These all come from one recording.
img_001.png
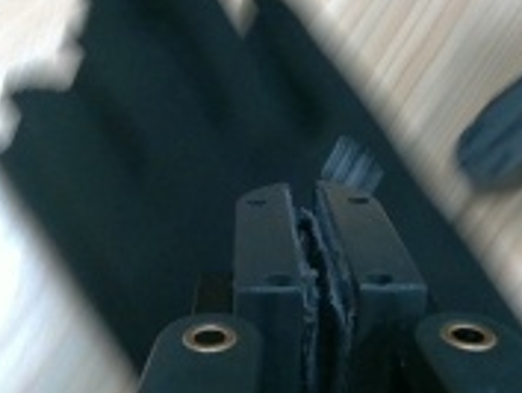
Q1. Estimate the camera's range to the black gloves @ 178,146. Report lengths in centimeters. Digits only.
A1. 18.1

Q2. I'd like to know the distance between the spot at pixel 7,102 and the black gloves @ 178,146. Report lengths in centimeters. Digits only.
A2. 4.9

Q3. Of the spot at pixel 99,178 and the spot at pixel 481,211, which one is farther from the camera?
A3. spot at pixel 481,211

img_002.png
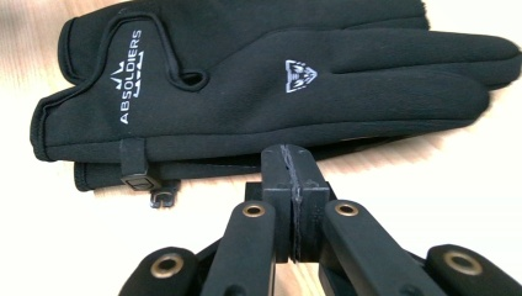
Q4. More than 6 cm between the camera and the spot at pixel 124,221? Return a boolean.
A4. True

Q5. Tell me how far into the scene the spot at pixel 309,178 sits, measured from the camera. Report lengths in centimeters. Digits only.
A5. 7.8

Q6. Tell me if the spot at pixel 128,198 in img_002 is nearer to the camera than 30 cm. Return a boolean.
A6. True

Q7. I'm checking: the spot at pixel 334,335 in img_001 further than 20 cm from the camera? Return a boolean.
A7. False

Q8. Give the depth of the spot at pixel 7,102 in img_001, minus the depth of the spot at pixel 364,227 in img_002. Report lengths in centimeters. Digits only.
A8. 11.9

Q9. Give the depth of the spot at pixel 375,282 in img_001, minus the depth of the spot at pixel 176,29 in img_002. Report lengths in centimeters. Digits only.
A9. -8.8

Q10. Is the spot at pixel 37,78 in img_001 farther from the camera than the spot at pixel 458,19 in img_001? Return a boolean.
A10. False

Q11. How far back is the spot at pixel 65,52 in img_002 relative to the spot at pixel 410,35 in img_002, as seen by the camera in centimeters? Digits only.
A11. 3.2

